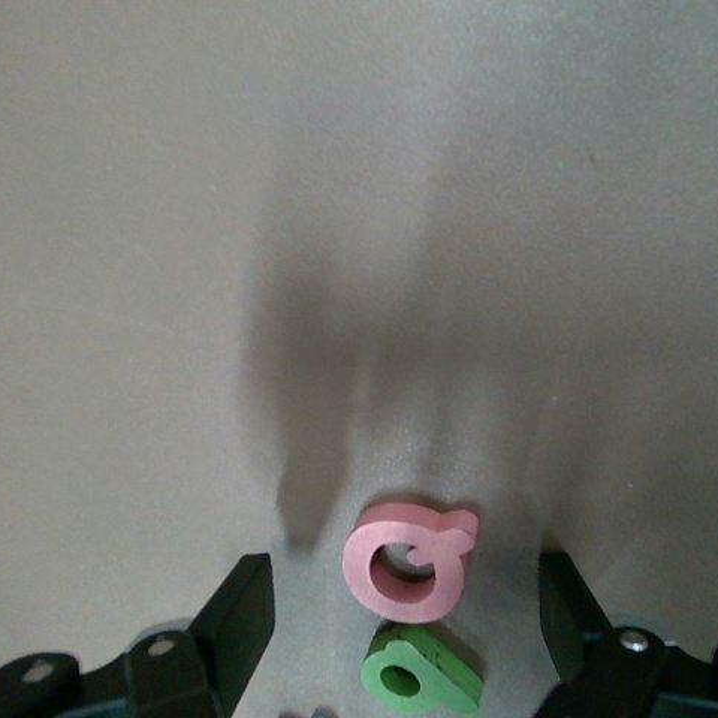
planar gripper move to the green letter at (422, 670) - 0cm to the right and 2cm down
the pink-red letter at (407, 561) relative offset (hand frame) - 0cm to the right, 1cm up and 1cm back
